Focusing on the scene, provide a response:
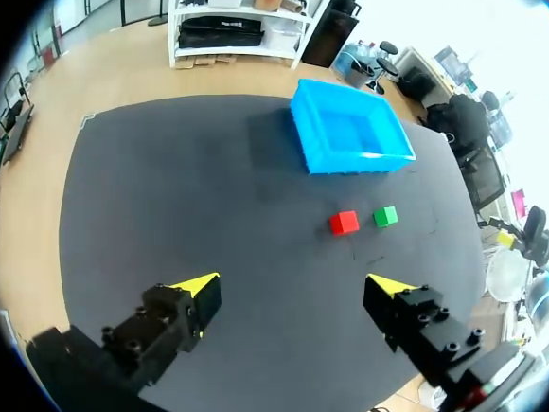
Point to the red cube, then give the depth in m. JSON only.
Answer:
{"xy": [344, 223], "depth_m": 0.277}

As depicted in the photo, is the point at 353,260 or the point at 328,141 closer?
the point at 353,260

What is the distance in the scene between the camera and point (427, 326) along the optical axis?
0.04 metres

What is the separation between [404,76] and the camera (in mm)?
1851

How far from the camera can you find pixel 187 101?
31.1 centimetres

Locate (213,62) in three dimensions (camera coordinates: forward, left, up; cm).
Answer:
(128.3, 53.5, 117.1)

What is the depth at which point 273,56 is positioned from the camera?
1518mm

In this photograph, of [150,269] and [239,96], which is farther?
[239,96]

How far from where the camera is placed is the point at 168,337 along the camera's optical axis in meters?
0.05

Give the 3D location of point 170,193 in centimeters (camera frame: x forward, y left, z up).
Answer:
(25.5, 14.7, 1.7)

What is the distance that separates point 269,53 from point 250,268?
1763 millimetres

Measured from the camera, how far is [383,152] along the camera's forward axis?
391 millimetres

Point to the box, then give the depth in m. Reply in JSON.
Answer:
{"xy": [351, 140], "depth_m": 0.372}

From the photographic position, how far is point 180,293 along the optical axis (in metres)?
0.07

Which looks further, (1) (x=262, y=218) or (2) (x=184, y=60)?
(2) (x=184, y=60)

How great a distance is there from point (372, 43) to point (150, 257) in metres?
2.51

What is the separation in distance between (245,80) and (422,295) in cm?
163.9

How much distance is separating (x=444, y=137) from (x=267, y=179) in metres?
0.81

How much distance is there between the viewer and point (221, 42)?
1.16 metres
